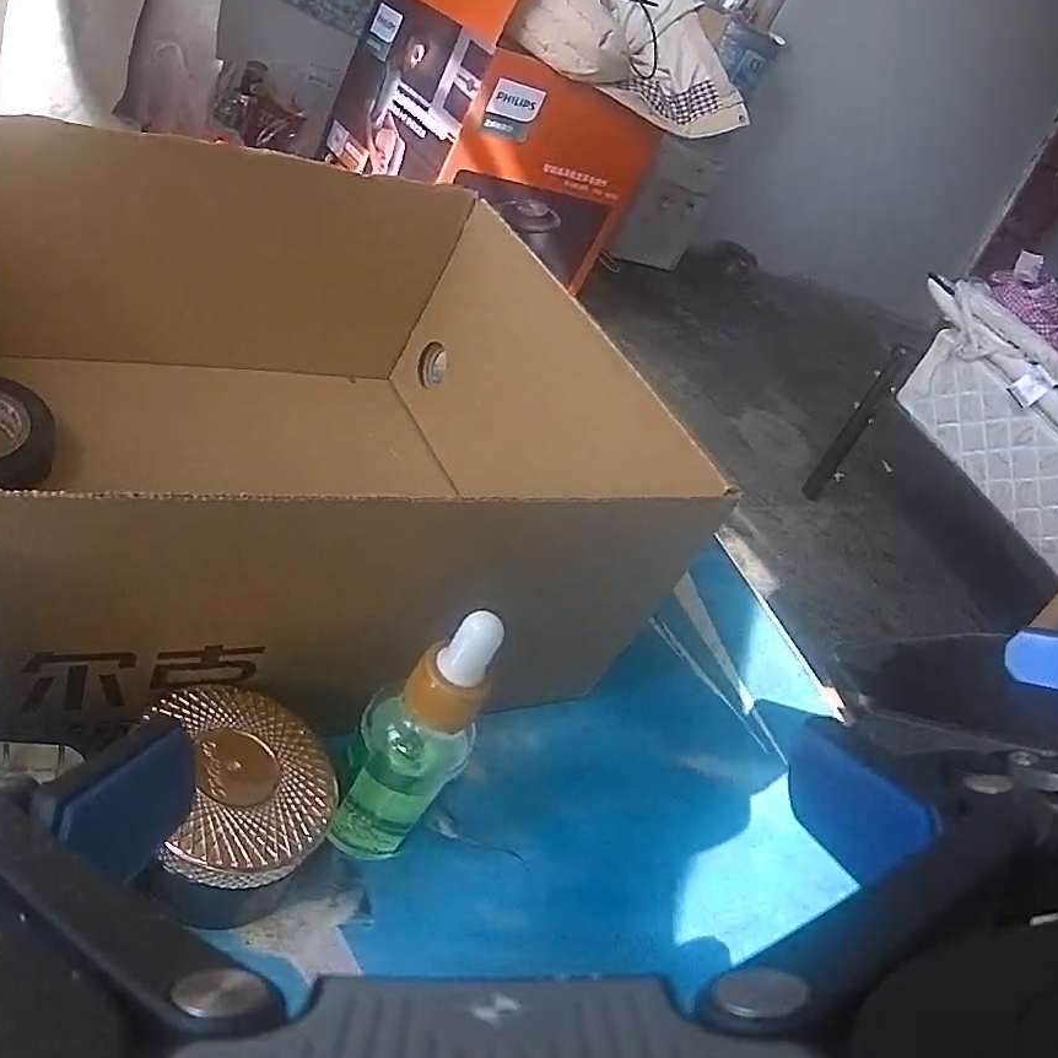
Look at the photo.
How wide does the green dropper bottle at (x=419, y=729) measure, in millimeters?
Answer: About 32 millimeters, judging by the image.
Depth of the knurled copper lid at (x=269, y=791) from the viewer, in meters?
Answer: 0.232 meters, roughly.
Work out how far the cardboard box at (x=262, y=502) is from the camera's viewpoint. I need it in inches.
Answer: Around 8.4 inches.
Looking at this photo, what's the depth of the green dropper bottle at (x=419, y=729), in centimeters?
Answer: About 24.7 centimeters.
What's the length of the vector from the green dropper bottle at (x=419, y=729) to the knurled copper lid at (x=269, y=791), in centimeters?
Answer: The distance is about 4.4 centimeters.
